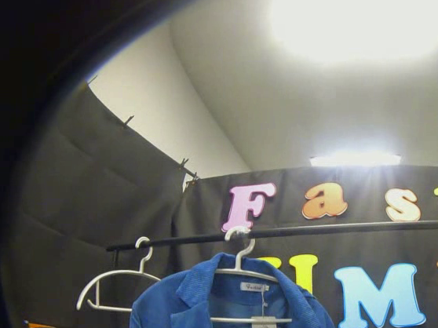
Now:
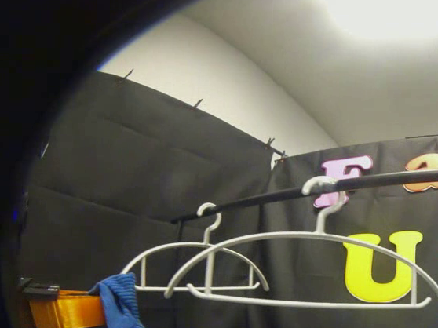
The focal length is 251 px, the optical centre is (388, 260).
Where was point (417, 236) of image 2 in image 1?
[313, 259]
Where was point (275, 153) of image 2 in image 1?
[187, 174]
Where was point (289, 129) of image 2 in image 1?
[201, 144]
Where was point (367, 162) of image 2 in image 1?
[271, 190]
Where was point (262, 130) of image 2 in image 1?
[178, 147]
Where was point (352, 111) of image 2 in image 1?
[263, 130]
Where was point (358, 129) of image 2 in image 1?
[265, 148]
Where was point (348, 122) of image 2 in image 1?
[258, 141]
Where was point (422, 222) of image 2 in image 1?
[317, 246]
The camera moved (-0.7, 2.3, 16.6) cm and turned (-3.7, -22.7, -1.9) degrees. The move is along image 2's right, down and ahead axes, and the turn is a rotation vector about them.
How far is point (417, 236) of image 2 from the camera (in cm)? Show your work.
Same point in image 1: (313, 259)
Lens distortion: small
With the camera's turn undone = (313, 259) rotated by (3.7, 22.7, 1.9) degrees = (415, 242)
Parallax in y = 242 − 236 = 6 px, too small to triangulate
Depth ≈ 99.8 cm
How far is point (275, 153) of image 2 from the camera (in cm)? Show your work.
Same point in image 1: (187, 174)
Lens distortion: too large to triangulate
Depth ≈ 137.4 cm
